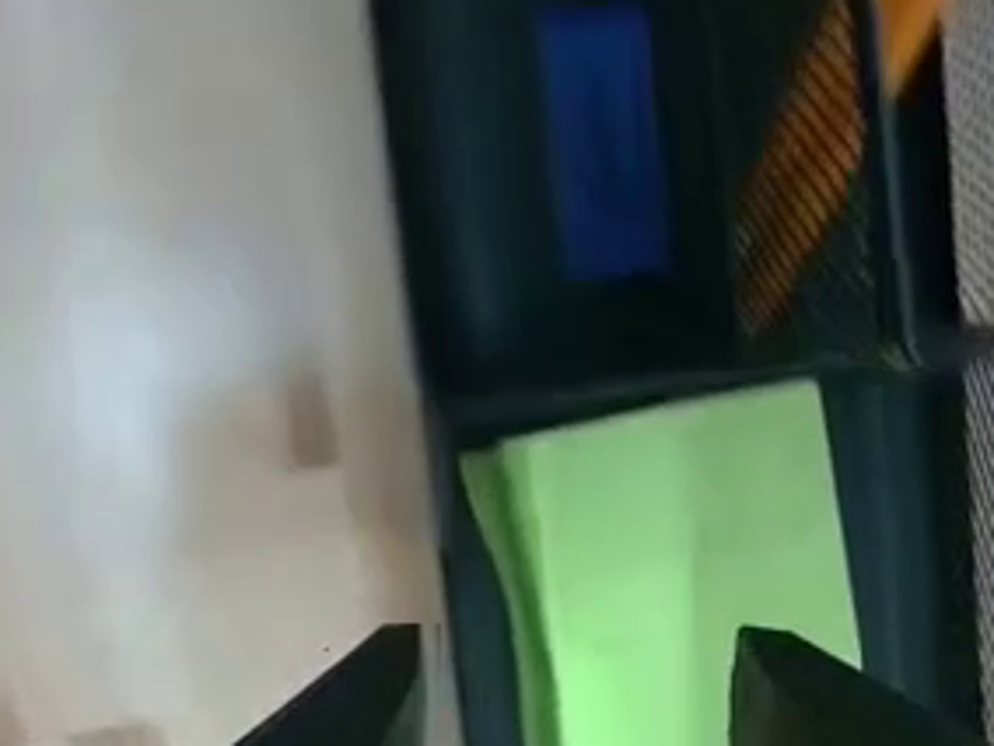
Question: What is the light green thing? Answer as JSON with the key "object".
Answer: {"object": "a folded piece of paper or cloth"}

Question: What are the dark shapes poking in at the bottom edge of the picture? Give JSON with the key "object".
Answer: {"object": "gripper fingers"}

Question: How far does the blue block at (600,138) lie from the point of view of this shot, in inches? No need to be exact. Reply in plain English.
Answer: Depth: 8 inches.

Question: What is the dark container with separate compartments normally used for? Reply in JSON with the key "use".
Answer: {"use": "holding and organizing small items"}

